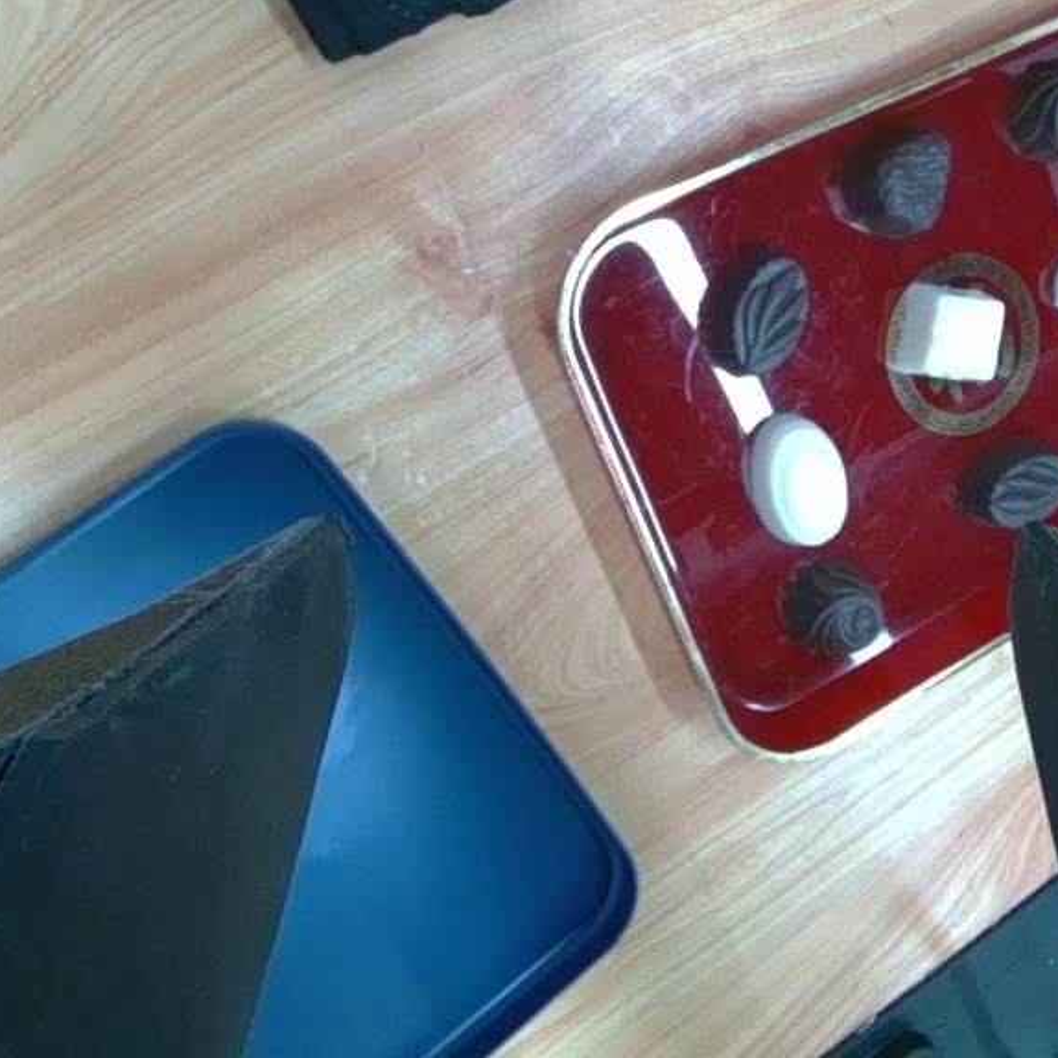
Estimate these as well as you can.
**Question:** Should the pale cube at column 948, row 332 go left or right if it is to be horizontally centred in this photo?
**Answer:** Left

**Question:** From what you can see, is the pale cube at column 948, row 332 too wide to fit between fingers opened to 2 cm? Write 1 for yes and 0 for no.
**Answer:** 1

